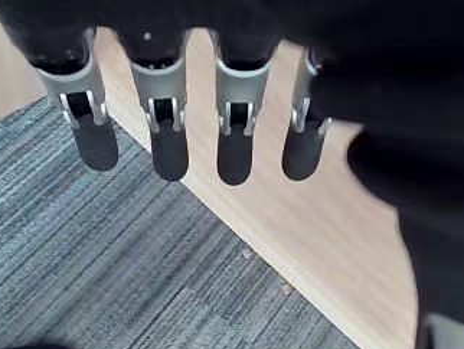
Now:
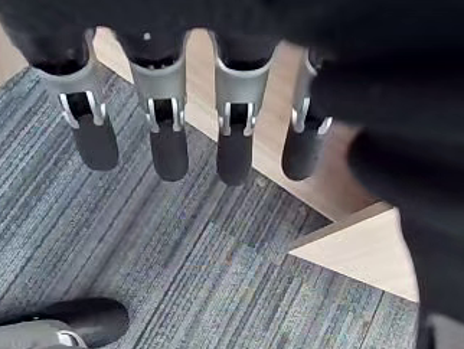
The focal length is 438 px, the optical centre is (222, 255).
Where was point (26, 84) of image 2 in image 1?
[25, 121]
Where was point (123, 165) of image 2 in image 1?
[107, 213]
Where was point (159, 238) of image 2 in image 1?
[128, 295]
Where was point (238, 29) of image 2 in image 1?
on the gripper
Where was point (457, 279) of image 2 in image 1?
on the gripper
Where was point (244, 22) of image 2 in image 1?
on the gripper
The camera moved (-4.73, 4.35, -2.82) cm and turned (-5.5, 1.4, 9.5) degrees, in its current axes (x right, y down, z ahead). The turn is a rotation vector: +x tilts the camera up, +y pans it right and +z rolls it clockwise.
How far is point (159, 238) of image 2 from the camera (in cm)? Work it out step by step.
Match in image 1: (128, 295)
Lens distortion: small
Without the rotation = (128, 295) rotated by (5.5, -1.4, -9.5) degrees = (122, 269)
Disparity in x = 122 - 159 = -37 px
Pixels from centre = 122 - 222 = -100 px
Depth = (focal length * move right - pixels from centre * move ahead) / disparity = (438 * (-4.73) - (-100) * (-2.82)) / (-37) = (-2071.74 - 282) / (-37) = -2353.74 / (-37) = 63.6 cm
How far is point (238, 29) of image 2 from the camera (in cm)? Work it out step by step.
Match in image 1: it moves with the camera, so can't triangulate
Depth by eye ≈ 6.0 cm
